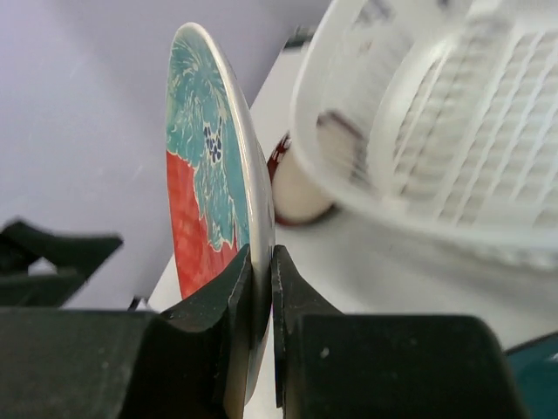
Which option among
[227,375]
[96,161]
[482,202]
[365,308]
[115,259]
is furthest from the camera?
[115,259]

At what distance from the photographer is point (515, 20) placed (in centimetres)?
38.4

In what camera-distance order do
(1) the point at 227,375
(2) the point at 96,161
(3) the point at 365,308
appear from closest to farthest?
(1) the point at 227,375 → (3) the point at 365,308 → (2) the point at 96,161

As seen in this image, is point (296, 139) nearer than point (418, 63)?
Yes

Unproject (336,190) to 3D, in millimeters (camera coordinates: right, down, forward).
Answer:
(48, -20, 288)

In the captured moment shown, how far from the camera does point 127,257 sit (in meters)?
0.774

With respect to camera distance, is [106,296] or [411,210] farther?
[106,296]

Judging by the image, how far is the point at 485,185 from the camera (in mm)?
356

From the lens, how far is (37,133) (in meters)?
0.613

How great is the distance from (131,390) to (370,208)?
0.239m

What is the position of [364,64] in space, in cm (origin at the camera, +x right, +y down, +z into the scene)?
(11.0, -19.5, 44.0)

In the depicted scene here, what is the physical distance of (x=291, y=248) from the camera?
52.8cm

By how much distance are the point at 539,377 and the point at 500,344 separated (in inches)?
12.52

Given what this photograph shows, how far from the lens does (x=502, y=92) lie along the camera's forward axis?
37.9 cm

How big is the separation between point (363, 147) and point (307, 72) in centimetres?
15.3

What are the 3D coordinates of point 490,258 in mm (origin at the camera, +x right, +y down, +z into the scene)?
(207, 43, 332)

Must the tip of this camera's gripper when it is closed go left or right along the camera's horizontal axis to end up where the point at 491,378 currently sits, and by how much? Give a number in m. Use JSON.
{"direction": "right", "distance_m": 0.025}

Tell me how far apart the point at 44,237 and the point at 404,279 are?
15.61 inches

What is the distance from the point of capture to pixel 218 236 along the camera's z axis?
0.757ft

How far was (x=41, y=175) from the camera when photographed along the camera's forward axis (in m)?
0.635

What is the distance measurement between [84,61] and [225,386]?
2.362ft

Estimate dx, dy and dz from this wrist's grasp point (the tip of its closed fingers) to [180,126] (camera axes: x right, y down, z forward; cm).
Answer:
(-6.9, -8.5, 11.3)

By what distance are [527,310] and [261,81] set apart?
28.16 inches

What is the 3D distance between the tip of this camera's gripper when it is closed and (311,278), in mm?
341

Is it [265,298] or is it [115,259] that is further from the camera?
[115,259]

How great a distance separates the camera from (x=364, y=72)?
0.443 meters

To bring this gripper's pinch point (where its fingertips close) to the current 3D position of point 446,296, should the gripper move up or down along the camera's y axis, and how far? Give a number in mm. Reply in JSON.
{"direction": "down", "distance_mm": 67}
